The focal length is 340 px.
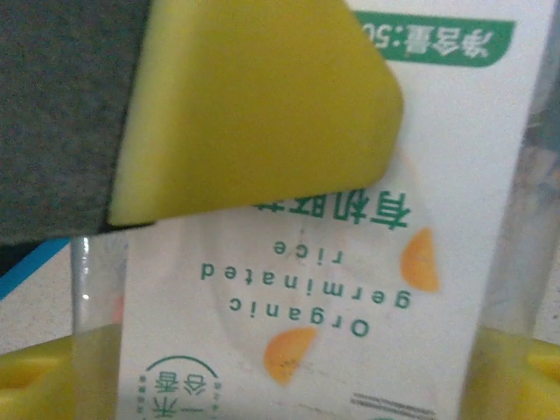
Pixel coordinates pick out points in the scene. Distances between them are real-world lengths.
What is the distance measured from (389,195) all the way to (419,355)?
0.04 m

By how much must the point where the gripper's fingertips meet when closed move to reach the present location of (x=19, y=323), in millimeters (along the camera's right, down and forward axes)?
(-397, 132, 420)

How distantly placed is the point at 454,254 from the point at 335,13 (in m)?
0.06

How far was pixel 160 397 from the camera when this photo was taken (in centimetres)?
6.9

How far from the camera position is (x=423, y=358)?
8.1 cm

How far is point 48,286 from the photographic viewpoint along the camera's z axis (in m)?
0.55

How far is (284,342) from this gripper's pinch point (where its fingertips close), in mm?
26

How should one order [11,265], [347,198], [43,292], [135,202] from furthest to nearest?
1. [11,265]
2. [43,292]
3. [347,198]
4. [135,202]

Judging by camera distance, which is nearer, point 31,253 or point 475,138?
point 475,138

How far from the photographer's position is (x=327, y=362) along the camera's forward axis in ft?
0.22

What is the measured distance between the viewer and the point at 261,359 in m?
0.07

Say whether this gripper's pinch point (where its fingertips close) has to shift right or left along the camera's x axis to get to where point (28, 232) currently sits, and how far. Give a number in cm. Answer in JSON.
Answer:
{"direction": "left", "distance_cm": 2.8}

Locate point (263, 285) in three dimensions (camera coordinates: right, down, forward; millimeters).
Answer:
(-3, 14, 67)

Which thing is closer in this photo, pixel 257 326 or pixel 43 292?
pixel 257 326

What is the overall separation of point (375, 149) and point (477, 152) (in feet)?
0.11

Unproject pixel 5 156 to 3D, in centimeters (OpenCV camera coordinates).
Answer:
(-2.8, -0.6, 3.4)

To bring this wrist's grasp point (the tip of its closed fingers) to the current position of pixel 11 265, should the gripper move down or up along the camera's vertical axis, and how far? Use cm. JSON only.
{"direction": "down", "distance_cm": 6.1}

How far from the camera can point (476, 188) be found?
0.251ft

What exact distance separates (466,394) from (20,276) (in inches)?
28.29

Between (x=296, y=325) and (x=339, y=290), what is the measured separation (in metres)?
0.01

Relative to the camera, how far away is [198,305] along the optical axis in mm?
69

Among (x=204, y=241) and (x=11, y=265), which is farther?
(x=11, y=265)

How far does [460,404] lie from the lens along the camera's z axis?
0.266 ft

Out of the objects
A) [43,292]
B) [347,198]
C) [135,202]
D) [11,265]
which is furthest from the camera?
[11,265]

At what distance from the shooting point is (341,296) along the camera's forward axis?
0.218 feet

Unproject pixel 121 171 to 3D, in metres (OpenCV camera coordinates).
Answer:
(-0.016, -0.004, 0.035)
